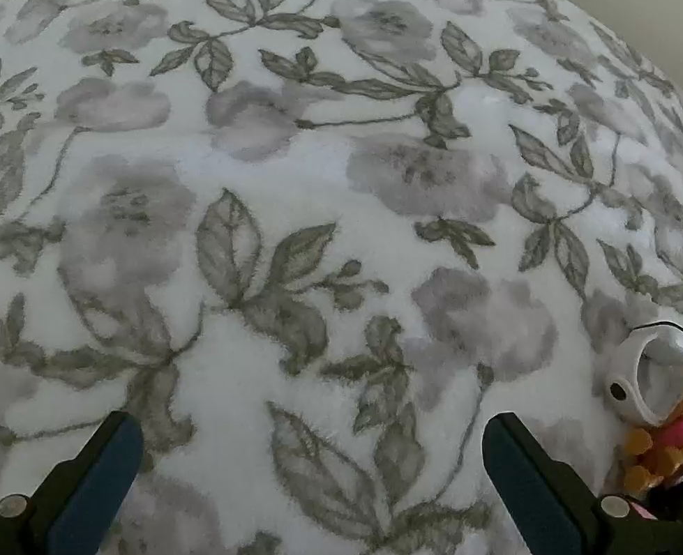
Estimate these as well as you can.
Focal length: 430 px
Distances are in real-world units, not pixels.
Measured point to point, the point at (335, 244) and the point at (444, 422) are eight centimetres apart.
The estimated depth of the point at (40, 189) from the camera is sixteen centimetres.
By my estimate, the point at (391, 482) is fourteen centimetres from the camera.
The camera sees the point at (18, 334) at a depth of fourteen centimetres.
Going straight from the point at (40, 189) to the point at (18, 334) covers seven centimetres.
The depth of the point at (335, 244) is seventeen centimetres.
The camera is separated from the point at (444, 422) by fifteen centimetres.
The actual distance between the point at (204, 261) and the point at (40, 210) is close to nine centimetres.
